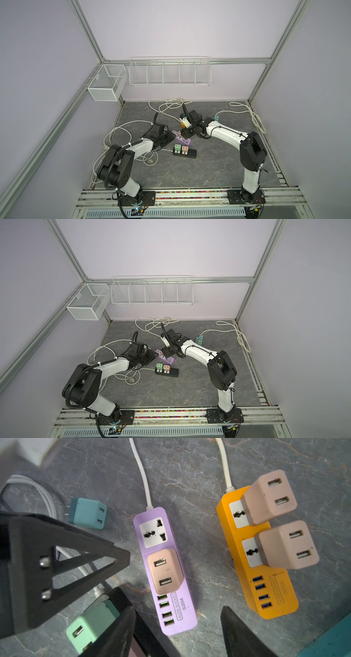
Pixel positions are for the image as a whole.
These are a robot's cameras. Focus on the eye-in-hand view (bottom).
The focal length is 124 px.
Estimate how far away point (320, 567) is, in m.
0.18
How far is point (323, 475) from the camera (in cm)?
18.9
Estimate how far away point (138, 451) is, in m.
0.22
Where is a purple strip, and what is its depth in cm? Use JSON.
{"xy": [190, 620], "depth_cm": 15.9}
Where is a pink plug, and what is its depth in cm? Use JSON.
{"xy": [165, 574], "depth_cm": 12.1}
